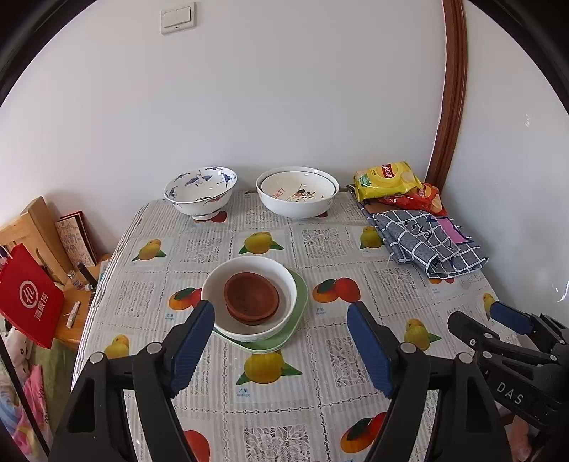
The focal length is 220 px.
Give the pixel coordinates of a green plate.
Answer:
(299, 302)

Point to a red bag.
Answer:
(28, 306)

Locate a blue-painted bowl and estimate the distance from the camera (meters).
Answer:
(200, 192), 0.549 meters

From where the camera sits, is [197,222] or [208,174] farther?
[208,174]

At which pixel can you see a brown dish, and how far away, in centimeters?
[251,297], 28.6 centimeters

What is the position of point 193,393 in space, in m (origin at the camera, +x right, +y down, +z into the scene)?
(-0.117, 0.196, 0.229)

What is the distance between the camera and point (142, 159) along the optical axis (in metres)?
0.50

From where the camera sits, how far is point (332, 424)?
20.3 centimetres

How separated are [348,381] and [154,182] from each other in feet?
2.21

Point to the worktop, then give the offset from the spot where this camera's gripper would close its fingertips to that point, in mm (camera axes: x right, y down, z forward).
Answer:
(398, 284), offset (223, 36, 237)

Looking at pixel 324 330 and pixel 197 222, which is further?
pixel 197 222

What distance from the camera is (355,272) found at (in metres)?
0.39

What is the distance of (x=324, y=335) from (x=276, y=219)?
0.953 ft

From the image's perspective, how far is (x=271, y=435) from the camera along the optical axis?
0.637ft

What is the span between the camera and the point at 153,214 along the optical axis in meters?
0.53

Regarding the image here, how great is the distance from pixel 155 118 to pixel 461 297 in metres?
0.85

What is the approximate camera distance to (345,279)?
1.240 feet

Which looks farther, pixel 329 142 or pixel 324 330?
pixel 329 142

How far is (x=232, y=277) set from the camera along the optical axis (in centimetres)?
28.5

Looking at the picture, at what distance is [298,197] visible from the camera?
55.9cm

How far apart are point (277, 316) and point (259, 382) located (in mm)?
96

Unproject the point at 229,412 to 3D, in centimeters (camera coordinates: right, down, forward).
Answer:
(-6.6, 21.0, 21.5)

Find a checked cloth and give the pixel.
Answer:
(427, 243)
